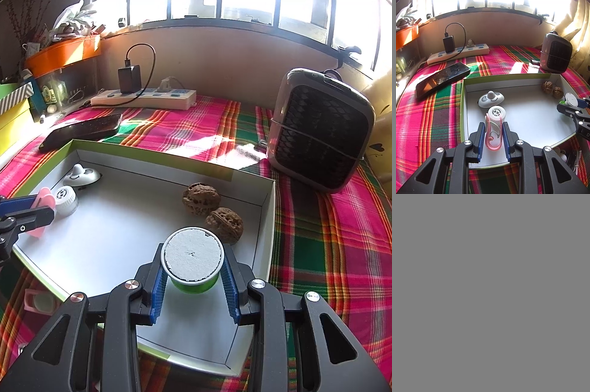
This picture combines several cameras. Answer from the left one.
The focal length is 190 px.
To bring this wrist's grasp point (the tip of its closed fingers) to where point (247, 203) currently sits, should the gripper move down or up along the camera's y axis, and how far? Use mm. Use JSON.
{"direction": "up", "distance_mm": 34}

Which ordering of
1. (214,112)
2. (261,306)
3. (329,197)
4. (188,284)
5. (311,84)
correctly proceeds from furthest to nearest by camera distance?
(214,112)
(329,197)
(311,84)
(188,284)
(261,306)

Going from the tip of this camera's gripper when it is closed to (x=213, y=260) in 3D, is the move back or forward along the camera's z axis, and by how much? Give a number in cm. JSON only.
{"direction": "back", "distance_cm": 3.6}

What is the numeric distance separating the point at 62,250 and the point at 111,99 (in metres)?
0.36

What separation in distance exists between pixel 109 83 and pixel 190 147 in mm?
497

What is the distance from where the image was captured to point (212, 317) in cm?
10.5

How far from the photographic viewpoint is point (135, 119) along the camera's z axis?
302mm

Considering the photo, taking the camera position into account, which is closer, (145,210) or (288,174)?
(145,210)

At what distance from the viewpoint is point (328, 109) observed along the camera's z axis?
0.437 ft

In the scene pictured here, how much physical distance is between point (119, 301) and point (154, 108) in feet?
1.18

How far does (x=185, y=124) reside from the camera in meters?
0.29

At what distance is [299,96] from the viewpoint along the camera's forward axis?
145 mm

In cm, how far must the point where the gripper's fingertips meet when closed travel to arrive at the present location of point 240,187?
7.4

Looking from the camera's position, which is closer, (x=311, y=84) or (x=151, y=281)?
(x=151, y=281)

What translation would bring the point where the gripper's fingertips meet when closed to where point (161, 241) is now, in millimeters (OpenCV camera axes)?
(-27, -5, 16)

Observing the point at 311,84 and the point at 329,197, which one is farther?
the point at 329,197

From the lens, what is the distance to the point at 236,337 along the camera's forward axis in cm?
9.4

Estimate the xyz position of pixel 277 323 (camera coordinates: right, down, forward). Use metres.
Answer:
(0.030, 0.046, 0.051)

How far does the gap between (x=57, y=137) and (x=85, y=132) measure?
0.07 metres

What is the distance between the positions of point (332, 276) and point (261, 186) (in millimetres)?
110

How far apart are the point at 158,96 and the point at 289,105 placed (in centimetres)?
26.8

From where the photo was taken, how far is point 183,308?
0.357 feet

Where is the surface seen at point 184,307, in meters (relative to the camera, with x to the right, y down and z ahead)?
(-0.007, 0.075, 0.109)

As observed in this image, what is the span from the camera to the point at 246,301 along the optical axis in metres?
0.07

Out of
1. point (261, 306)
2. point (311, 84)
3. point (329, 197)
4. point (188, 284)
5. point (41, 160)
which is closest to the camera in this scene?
point (261, 306)

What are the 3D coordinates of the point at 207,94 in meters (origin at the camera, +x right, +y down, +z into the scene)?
(0.031, -0.270, 0.439)

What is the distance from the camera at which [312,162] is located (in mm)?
174
